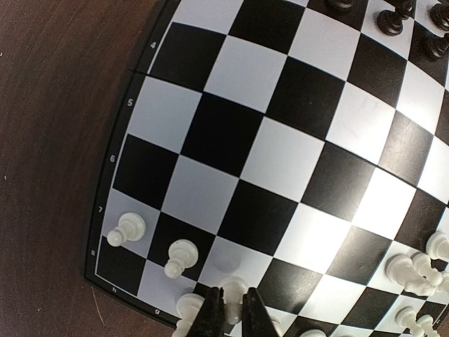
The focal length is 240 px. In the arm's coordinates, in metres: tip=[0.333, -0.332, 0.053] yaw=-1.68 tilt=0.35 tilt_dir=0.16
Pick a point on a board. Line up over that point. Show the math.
Board: at (279, 140)
Going straight down, the gripper lands at: (233, 297)
Error right in the picture ≈ 0.019 m
Error up in the picture ≈ 0.067 m
Picture right, in the arm's axes = (cos(yaw), sin(yaw)) = (cos(-1.68), sin(-1.68)) = (-0.109, -0.994)
Picture up, in the arm's axes = (-sin(yaw), cos(yaw)) = (0.994, -0.109)
Move = error right × picture right + error up × picture up = 0.019 × (-0.109, -0.994) + 0.067 × (0.994, -0.109) = (0.065, -0.026) m
New position = tip + move = (0.333, -0.332) + (0.065, -0.026) = (0.398, -0.358) m
Distance to move = √(0.065² + (-0.026)²) = 0.070 m
Already lined up (within 0.02 m)? 0.070 ≥ 0.02, so no
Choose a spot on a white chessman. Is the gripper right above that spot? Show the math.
White chessman: at (401, 272)
Going straight down, the gripper lands at: (233, 297)
Error right in the picture ≈ 0.093 m
Error up in the picture ≈ -0.001 m
Picture right, in the arm's axes = (cos(yaw), sin(yaw)) = (cos(-1.68), sin(-1.68)) = (-0.109, -0.994)
Picture up, in the arm's axes = (-sin(yaw), cos(yaw)) = (0.994, -0.109)
Move = error right × picture right + error up × picture up = 0.093 × (-0.109, -0.994) + (-0.001) × (0.994, -0.109) = (-0.011, -0.092) m
New position = tip + move = (0.333, -0.332) + (-0.011, -0.092) = (0.322, -0.424) m
Distance to move = √((-0.011)² + (-0.092)²) = 0.093 m
Lined up (within 0.02 m)? 0.093 ≥ 0.02, so no
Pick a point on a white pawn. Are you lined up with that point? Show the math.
White pawn: at (131, 227)
Going straight down, the gripper lands at: (233, 297)
Error right in the picture ≈ -0.055 m
Error up in the picture ≈ 0.024 m
Picture right, in the arm's axes = (cos(yaw), sin(yaw)) = (cos(-1.68), sin(-1.68)) = (-0.109, -0.994)
Picture up, in the arm's axes = (-sin(yaw), cos(yaw)) = (0.994, -0.109)
Move = error right × picture right + error up × picture up = -0.055 × (-0.109, -0.994) + 0.024 × (0.994, -0.109) = (0.030, 0.052) m
New position = tip + move = (0.333, -0.332) + (0.030, 0.052) = (0.363, -0.280) m
Distance to move = √(0.030² + 0.052²) = 0.060 m
Lined up (within 0.02 m)? 0.060 ≥ 0.02, so no
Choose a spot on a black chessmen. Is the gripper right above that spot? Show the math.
Black chessmen: at (390, 20)
Going straight down, the gripper lands at: (233, 297)
Error right in the picture ≈ 0.081 m
Error up in the picture ≈ 0.134 m
Picture right, in the arm's axes = (cos(yaw), sin(yaw)) = (cos(-1.68), sin(-1.68)) = (-0.109, -0.994)
Picture up, in the arm's axes = (-sin(yaw), cos(yaw)) = (0.994, -0.109)
Move = error right × picture right + error up × picture up = 0.081 × (-0.109, -0.994) + 0.134 × (0.994, -0.109) = (0.124, -0.095) m
New position = tip + move = (0.333, -0.332) + (0.124, -0.095) = (0.457, -0.427) m
Distance to move = √(0.124² + (-0.095)²) = 0.156 m
Lined up (within 0.02 m)? 0.156 ≥ 0.02, so no
